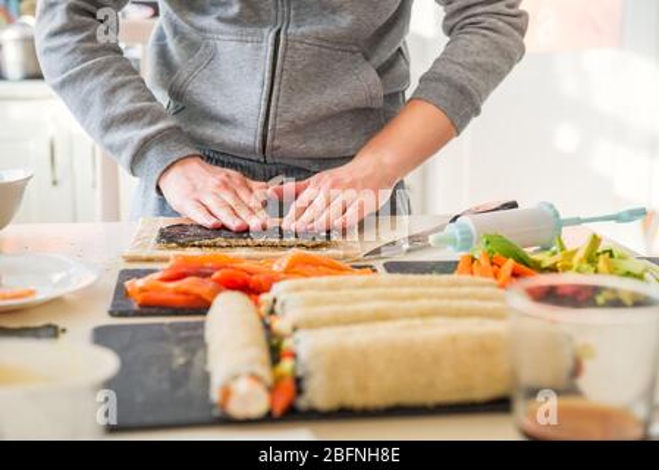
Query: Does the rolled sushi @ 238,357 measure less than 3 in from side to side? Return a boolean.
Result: True
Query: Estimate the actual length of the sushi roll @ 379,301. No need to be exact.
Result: Approx. 7 in
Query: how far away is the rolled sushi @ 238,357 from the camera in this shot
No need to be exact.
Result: Approx. 40 in
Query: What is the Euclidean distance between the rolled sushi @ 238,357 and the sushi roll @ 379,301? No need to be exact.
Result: Approx. 6 in
